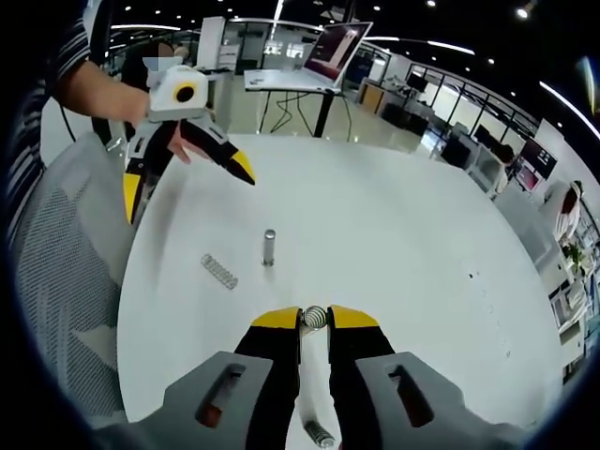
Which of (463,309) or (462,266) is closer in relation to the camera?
(463,309)

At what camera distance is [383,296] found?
240 mm

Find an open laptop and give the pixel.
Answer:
(337, 49)

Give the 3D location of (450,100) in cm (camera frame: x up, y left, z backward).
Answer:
(315.1, -369.3, -342.9)

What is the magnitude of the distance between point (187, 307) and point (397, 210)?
40.0 centimetres

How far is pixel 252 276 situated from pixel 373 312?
0.516ft

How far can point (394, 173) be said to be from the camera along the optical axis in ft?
1.64

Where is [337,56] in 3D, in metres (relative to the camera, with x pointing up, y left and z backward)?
(0.503, -0.087, -0.444)

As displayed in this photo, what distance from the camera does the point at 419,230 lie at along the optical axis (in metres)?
0.36

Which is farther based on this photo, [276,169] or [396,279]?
[276,169]

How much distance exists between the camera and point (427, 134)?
164.50 inches

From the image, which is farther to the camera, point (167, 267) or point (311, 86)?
point (311, 86)

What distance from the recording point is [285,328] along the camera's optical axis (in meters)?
0.08

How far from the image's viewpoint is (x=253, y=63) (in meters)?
3.56

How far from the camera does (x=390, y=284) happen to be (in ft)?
0.84

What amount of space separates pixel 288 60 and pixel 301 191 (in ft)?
16.84

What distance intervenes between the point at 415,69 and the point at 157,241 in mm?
6188

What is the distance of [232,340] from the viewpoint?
0.17 m
